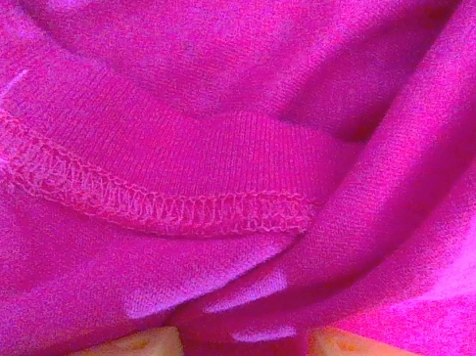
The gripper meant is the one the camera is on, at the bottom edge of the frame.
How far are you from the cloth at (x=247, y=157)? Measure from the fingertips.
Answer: The cloth at (x=247, y=157) lies roughly 4.6 cm from the fingertips.
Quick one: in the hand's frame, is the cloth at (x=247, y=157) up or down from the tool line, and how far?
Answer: The up/down move of the end effector in its own frame that lines it up with the cloth at (x=247, y=157) is 4.4 cm up.
